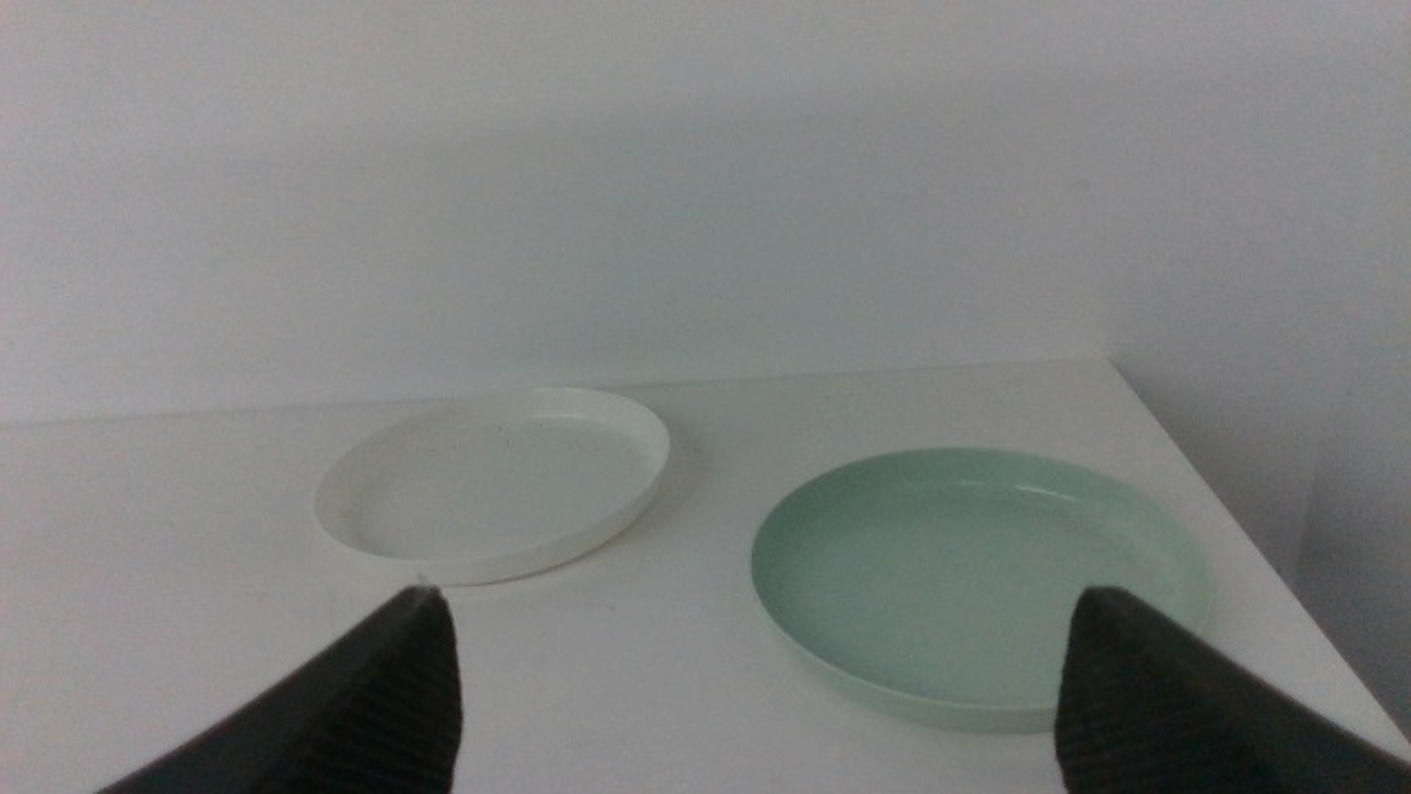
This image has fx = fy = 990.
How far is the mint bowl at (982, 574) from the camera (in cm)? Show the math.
True size ≈ 18.1 cm
Opposite edges: (752, 567), (1211, 613)
Size in the image = √((1211 − 752)² + (613 − 567)²) = 461 px
Depth = focal length × true size ÷ size in the image = 990 × 18.1 ÷ 461 = 38.9 cm
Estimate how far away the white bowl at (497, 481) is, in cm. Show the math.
True size ≈ 18.4 cm
Opposite edges: (317, 521), (673, 456)
Size in the image = √((673 − 317)² + (521 − 456)²) = 362 px
Depth = focal length × true size ÷ size in the image = 990 × 18.4 ÷ 362 = 50.3 cm
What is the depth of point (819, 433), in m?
0.570
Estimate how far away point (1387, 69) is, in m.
0.549
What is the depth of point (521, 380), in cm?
65.0
